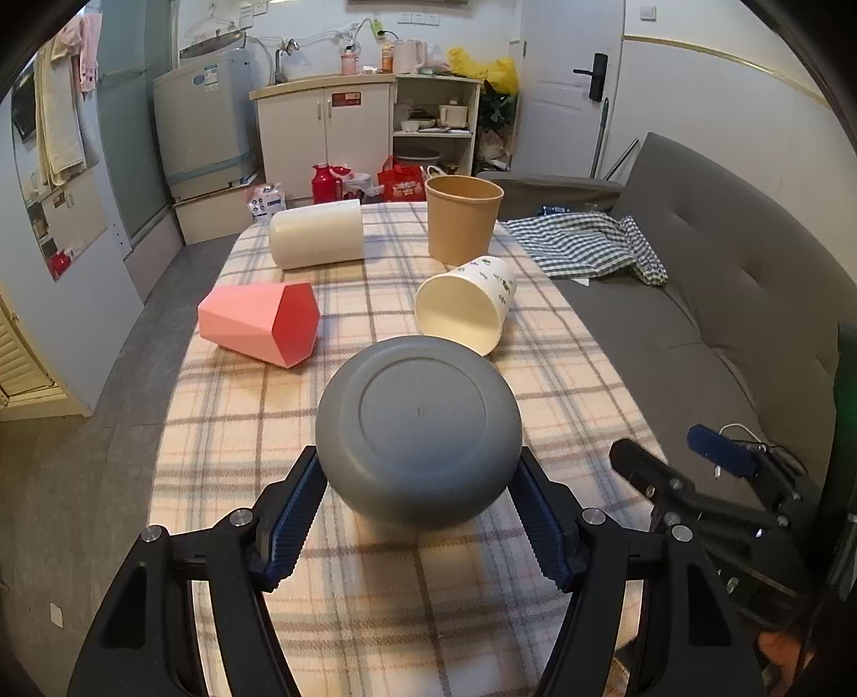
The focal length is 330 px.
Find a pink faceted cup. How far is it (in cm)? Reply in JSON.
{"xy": [257, 325], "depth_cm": 21.1}
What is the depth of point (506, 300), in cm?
25.2
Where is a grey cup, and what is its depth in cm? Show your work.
Position in the image: (418, 424)
Endpoints: (317, 410), (521, 453)
Span in pixels = sqrt((521 - 317)^2 + (453 - 410)^2) = 208 px
True span: about 6.8 cm
Depth = focal length * true span / span in pixels = 330 * 6.8 / 208 = 10.8 cm
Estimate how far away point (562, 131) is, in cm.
121.5
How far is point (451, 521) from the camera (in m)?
0.092
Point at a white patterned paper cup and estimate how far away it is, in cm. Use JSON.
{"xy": [466, 306], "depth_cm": 24.2}
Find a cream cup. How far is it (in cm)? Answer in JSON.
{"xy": [316, 234], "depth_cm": 31.2}
